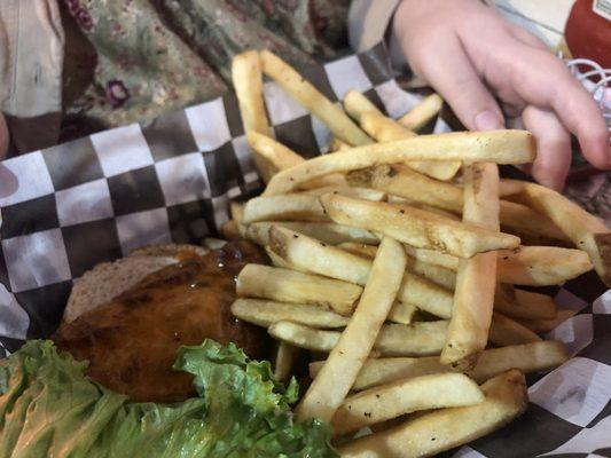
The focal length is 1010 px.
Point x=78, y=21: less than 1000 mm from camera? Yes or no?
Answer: Yes.
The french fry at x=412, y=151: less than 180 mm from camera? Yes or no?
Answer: No.
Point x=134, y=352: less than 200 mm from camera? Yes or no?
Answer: No.
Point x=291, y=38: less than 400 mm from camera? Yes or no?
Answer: No.
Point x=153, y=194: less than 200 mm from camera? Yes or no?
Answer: No.
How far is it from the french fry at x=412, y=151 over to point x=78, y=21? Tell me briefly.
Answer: From the french fry at x=412, y=151 to point x=78, y=21 it is 0.20 m.
